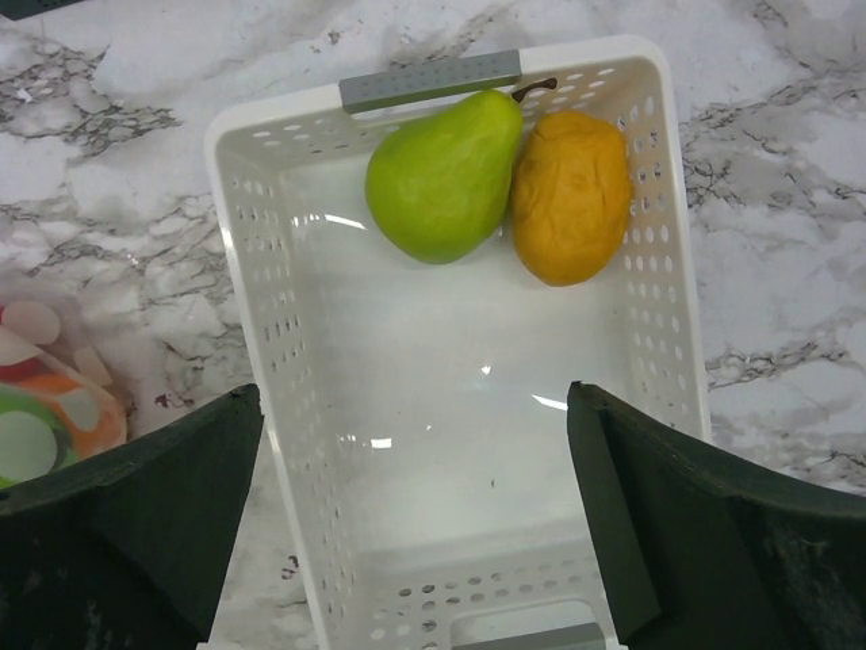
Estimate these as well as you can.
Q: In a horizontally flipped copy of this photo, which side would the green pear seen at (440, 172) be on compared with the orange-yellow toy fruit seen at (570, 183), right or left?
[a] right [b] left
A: [a]
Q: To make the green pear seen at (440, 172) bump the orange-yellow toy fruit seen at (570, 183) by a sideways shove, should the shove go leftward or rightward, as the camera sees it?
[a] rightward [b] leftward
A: [a]
